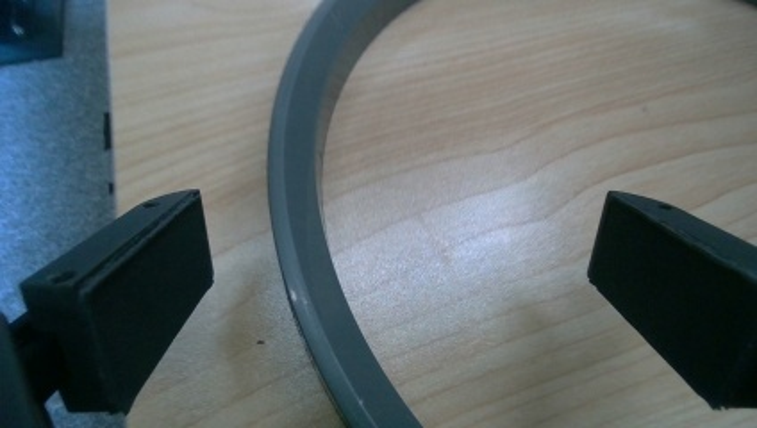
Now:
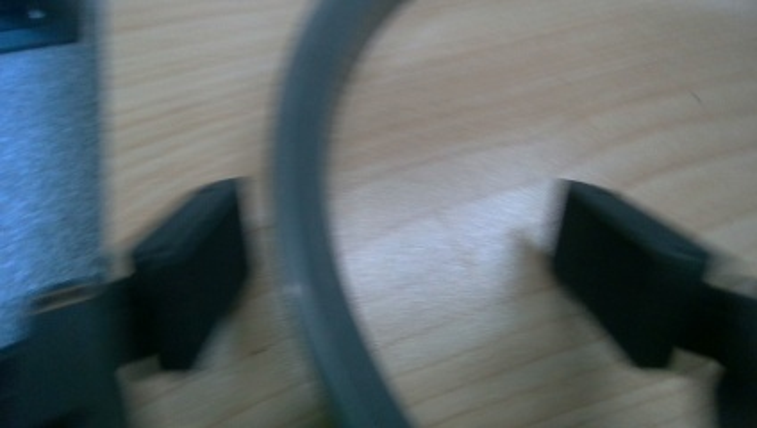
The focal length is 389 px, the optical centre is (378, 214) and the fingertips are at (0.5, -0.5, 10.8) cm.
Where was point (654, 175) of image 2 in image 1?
[609, 179]
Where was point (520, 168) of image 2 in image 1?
[492, 174]
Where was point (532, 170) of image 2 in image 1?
[503, 176]
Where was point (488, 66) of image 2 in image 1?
[461, 83]
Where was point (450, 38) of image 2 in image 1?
[427, 58]
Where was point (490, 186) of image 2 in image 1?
[465, 190]
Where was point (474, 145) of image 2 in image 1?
[449, 154]
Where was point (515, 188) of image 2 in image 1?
[487, 192]
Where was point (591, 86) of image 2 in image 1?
[553, 100]
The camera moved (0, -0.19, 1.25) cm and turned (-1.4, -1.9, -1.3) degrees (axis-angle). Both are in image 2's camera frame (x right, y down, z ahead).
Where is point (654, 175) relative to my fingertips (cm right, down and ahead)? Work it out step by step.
In image 1: (609, 179)
Lens distortion: small
Without the rotation = (609, 179) rotated by (1.4, 1.9, 1.3) degrees = (628, 174)
Disparity in x = 628 - 654 = -26 px
Pixels from centre = 628 - 378 = 250 px
Depth = (focal length * move right - pixels from centre * move ahead) / disparity = (389 * 0 - 250 * 1.25) / (-26) = (0 - 312.5) / (-26) = -312.5 / (-26) = 12.0 cm
Right of the camera = (x - centre x) * depth / focal length = (654 - 378) * 12.0 / 389 = 8.5 cm
Down from the camera = (y - centre y) * depth / focal length = (175 - 214) * 12.0 / 389 = -1.2 cm
From the fingertips = (right, down, depth) - fingertips = (8.5, -1.2, 12.0) - (0.5, -0.5, 10.8) = (8.0, -0.7, 1.2) cm
Between the fingers? no
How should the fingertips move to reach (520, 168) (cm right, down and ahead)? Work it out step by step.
In image 1: (492, 174)
Lens distortion: small
Without the rotation = (492, 174) rotated by (1.4, 1.9, 1.3) degrees = (507, 167)
Disparity in x = 507 - 520 = -13 px
Pixels from centre = 507 - 378 = 129 px
Depth = (focal length * move right - pixels from centre * move ahead) / disparity = (389 * 0 - 129 * 1.25) / (-13) = (0 - 161.25) / (-13) = -161.25 / (-13) = 12.4 cm
Right of the camera = (x - centre x) * depth / focal length = (520 - 378) * 12.4 / 389 = 4.5 cm
Down from the camera = (y - centre y) * depth / focal length = (168 - 214) * 12.4 / 389 = -1.5 cm
From the fingertips = (right, down, depth) - fingertips = (4.5, -1.5, 12.4) - (0.5, -0.5, 10.8) = (4.0, -1.0, 1.6) cm
Between the fingers? no
